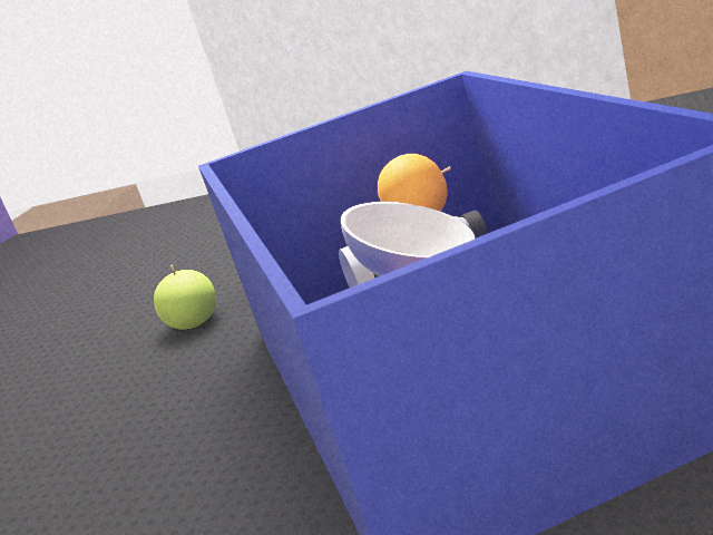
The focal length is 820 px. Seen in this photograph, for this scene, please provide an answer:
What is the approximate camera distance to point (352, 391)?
381 mm

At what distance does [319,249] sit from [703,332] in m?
0.39

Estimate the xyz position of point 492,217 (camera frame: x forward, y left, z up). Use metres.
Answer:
(0.797, -0.133, 0.048)

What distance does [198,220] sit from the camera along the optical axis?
1190 mm

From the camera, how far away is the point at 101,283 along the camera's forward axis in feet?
3.44

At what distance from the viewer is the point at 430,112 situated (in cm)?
74.6

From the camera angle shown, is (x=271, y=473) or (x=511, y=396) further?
(x=271, y=473)

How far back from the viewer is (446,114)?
0.75 metres

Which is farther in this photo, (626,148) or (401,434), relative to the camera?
(626,148)

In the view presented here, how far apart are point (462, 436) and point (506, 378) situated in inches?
1.42

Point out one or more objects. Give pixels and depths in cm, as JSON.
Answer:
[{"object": "bowl", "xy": [399, 234], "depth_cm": 65.4}]

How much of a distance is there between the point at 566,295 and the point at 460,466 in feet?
0.33

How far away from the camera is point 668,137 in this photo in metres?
0.48

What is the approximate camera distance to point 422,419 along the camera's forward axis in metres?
0.40

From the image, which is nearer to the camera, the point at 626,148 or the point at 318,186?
the point at 626,148

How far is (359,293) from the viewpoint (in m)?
0.37

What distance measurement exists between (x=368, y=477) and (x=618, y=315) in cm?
14.9

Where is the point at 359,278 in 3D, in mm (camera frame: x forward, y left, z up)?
(672, -2, -9)
